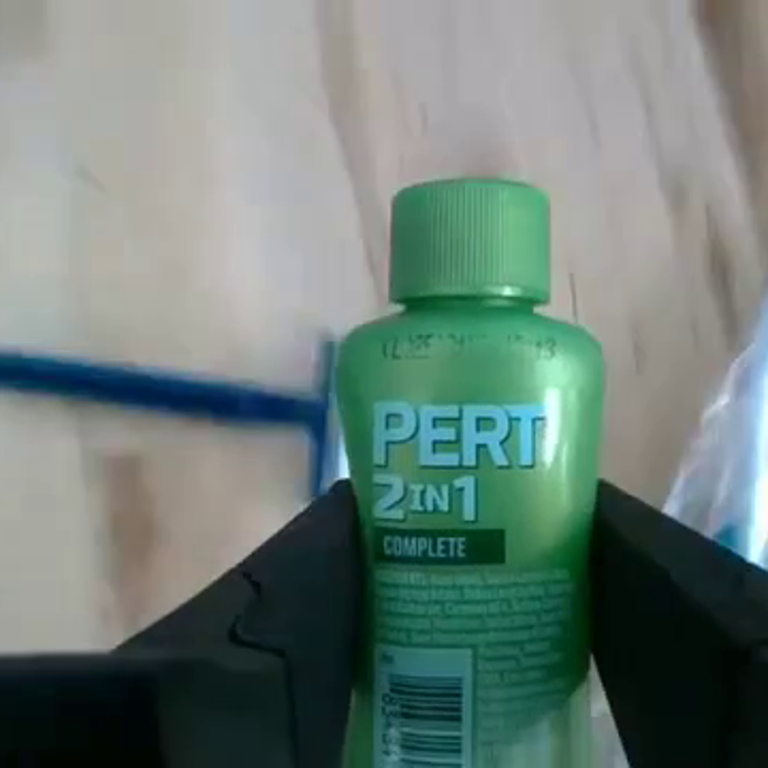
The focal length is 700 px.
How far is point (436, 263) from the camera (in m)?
0.089
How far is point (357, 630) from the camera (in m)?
0.091
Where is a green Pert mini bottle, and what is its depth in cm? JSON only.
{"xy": [470, 374], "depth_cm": 8.4}
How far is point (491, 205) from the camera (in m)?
0.089
